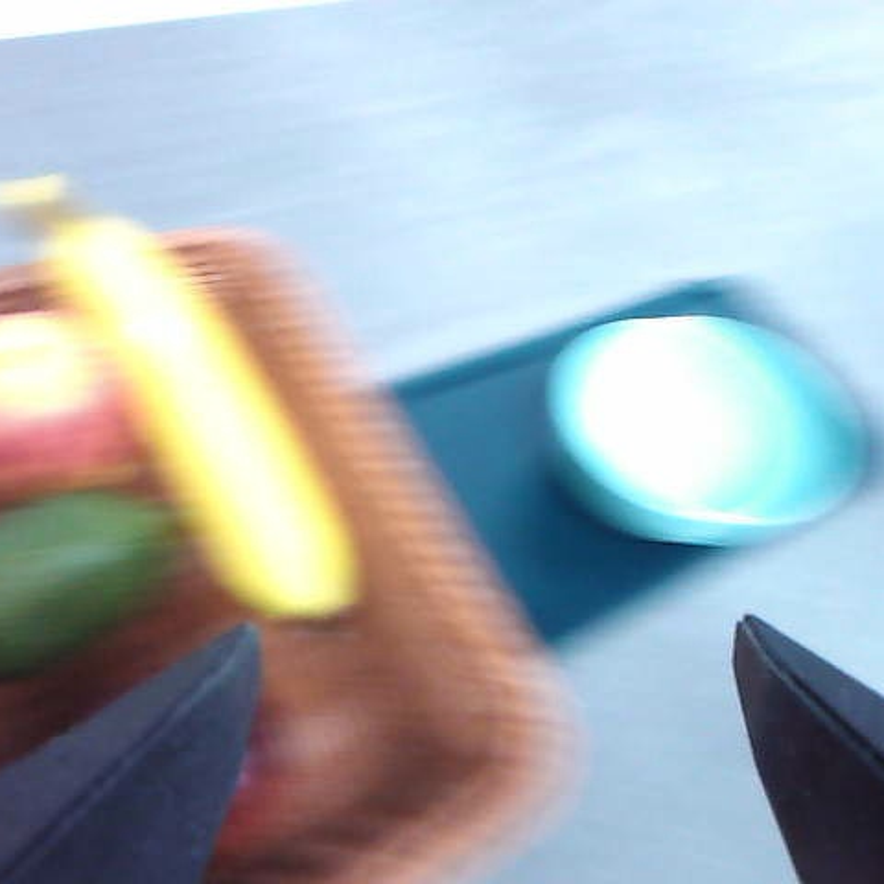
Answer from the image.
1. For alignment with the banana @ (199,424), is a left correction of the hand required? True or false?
true
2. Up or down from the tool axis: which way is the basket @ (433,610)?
down
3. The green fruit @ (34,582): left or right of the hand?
left
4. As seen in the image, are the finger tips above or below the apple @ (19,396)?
below
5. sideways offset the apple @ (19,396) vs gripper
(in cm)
left 17.2 cm
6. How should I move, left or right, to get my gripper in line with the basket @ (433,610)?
left
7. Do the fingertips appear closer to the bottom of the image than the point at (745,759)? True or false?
false
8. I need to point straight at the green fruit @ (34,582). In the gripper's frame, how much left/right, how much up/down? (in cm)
left 15.4 cm; down 6.9 cm
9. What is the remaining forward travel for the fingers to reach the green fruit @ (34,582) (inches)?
approx. 5.4 in
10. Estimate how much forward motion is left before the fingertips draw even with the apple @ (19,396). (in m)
approx. 0.180 m
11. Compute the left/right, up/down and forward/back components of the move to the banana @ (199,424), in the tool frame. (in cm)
left 12.0 cm; down 3.8 cm; forward 20.9 cm
